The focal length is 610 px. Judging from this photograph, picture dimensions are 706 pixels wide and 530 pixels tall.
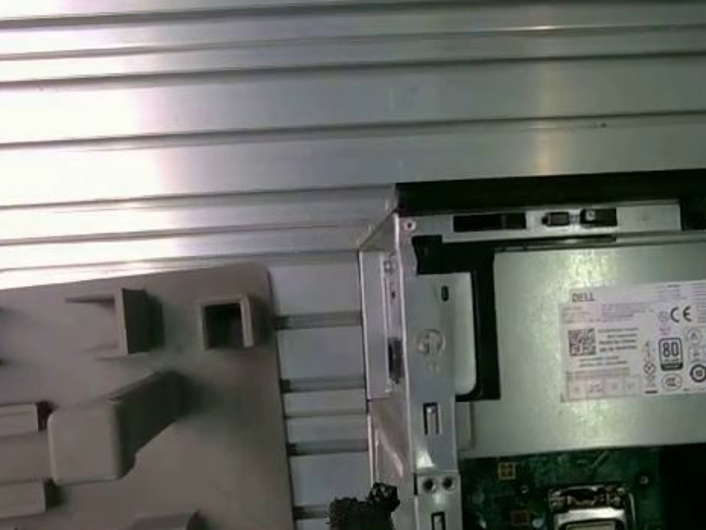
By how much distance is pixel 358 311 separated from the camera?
1.251 feet

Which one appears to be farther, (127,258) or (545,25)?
(545,25)

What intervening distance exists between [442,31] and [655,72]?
0.143 meters

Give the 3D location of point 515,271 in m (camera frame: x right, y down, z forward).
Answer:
(0.060, 0.003, 0.228)

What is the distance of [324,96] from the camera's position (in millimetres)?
389

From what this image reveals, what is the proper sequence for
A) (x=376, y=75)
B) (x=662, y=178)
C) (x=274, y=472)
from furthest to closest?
(x=376, y=75) > (x=274, y=472) > (x=662, y=178)

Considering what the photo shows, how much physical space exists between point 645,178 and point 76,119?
326 mm

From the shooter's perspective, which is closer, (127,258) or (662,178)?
(662,178)

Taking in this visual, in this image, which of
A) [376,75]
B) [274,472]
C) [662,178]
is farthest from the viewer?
[376,75]

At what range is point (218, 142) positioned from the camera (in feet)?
1.255

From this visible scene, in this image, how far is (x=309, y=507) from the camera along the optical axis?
0.370 metres

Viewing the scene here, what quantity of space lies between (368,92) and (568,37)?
5.35 inches

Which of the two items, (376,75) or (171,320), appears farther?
(376,75)

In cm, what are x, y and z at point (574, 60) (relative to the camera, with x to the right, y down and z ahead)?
(14.4, -13.3, 40.3)

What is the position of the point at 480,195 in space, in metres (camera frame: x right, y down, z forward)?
(0.045, -0.024, 0.218)

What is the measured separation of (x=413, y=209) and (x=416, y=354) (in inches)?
2.00

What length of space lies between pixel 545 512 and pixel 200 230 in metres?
0.273

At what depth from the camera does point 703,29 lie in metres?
0.411

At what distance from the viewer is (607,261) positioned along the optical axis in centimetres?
23.1

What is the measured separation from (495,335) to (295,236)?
192 mm

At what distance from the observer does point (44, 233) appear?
37.0cm

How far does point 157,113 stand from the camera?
38.1 centimetres

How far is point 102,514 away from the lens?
354 mm
